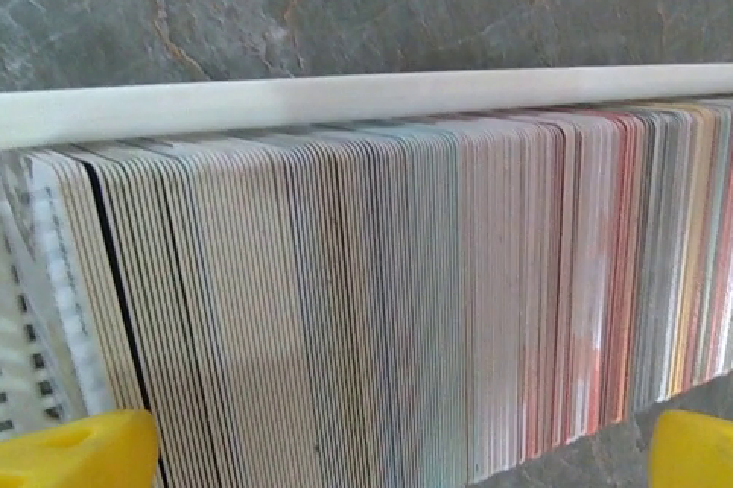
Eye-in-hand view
Query: If the hand keeps moving straight where it points, how far until the fingertips are level with the card holder seen at (368, 95)?
Result: The card holder seen at (368, 95) lies ahead of the gripper tips, along the gripper axis, by 1.9in.
Query: Does the ray from the fingers go within 0.9in of the card holder seen at (368, 95)?
Result: Nope.
